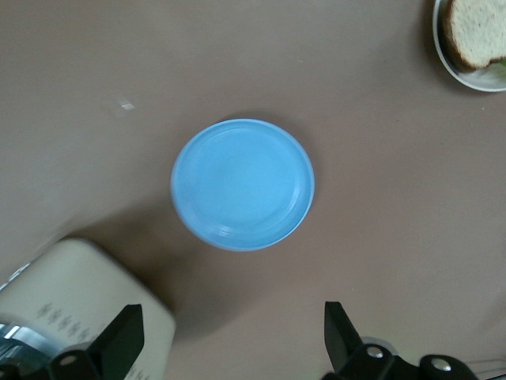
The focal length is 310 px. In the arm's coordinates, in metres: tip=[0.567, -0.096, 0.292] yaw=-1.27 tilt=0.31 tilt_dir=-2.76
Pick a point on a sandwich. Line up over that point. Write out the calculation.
Sandwich: pixel (473, 32)
Going straight down, the gripper lands at: (242, 158)
Error right in the picture: about 0.291 m
Error up in the picture: about 0.154 m
Picture right, in the arm's axes = (cos(yaw), sin(yaw)) = (cos(-1.27), sin(-1.27)) = (0.296, -0.955)
Picture up, in the arm's axes = (-sin(yaw), cos(yaw)) = (0.955, 0.296)
Move = error right * picture right + error up * picture up = 0.291 * (0.296, -0.955) + 0.154 * (0.955, 0.296) = (0.233, -0.232) m
Goal = tip + move = (0.567, -0.096) + (0.233, -0.232) = (0.800, -0.328) m
Length of the move = sqrt(0.233^2 + (-0.232)^2) = 0.329 m
Lined up already (within 0.02 m)? 0.329 >= 0.02, so no
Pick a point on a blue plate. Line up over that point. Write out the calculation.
Blue plate: pixel (243, 184)
Going straight down, the gripper lands at: (242, 158)
Error right in the picture: about 0.000 m
Error up in the picture: about -0.041 m
Picture right, in the arm's axes = (cos(yaw), sin(yaw)) = (cos(-1.27), sin(-1.27)) = (0.296, -0.955)
Picture up, in the arm's axes = (-sin(yaw), cos(yaw)) = (0.955, 0.296)
Move = error right * picture right + error up * picture up = 0.000 * (0.296, -0.955) + (-0.041) * (0.955, 0.296) = (-0.039, -0.012) m
Goal = tip + move = (0.567, -0.096) + (-0.039, -0.012) = (0.528, -0.108) m
Length of the move = sqrt((-0.039)^2 + (-0.012)^2) = 0.041 m
Lined up already (within 0.02 m)? 0.041 >= 0.02, so no
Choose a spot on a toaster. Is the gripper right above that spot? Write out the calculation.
Toaster: pixel (80, 309)
Going straight down, the gripper lands at: (242, 158)
Error right in the picture: about -0.207 m
Error up in the picture: about -0.157 m
Picture right, in the arm's axes = (cos(yaw), sin(yaw)) = (cos(-1.27), sin(-1.27)) = (0.296, -0.955)
Picture up, in the arm's axes = (-sin(yaw), cos(yaw)) = (0.955, 0.296)
Move = error right * picture right + error up * picture up = -0.207 * (0.296, -0.955) + (-0.157) * (0.955, 0.296) = (-0.211, 0.151) m
Goal = tip + move = (0.567, -0.096) + (-0.211, 0.151) = (0.356, 0.055) m
Length of the move = sqrt((-0.211)^2 + 0.151^2) = 0.259 m
Lined up (within 0.02 m)? 0.259 >= 0.02, so no
